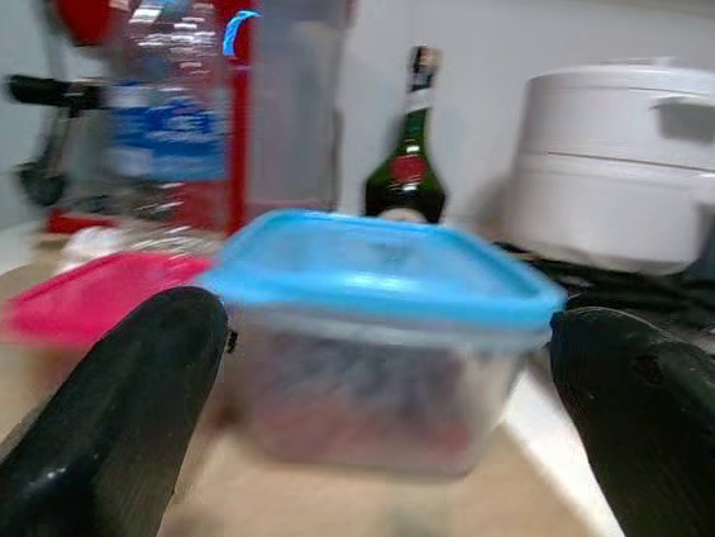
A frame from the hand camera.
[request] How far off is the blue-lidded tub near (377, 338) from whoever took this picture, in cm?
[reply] 16.7cm.
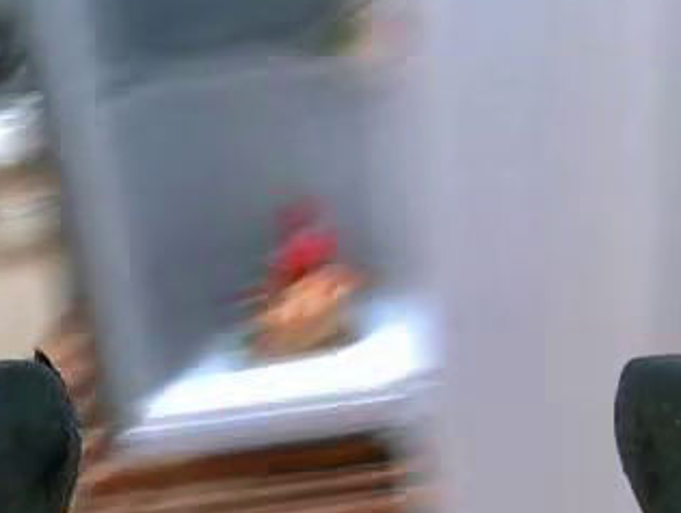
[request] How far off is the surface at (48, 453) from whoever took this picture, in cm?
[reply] 9.1cm.
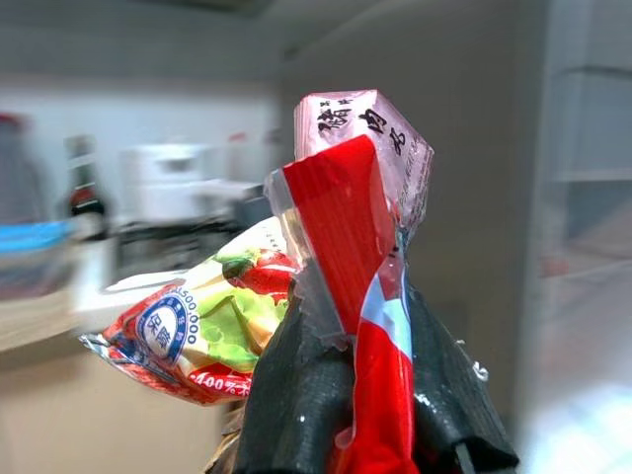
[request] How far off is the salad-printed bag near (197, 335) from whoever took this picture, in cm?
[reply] 11.4cm.
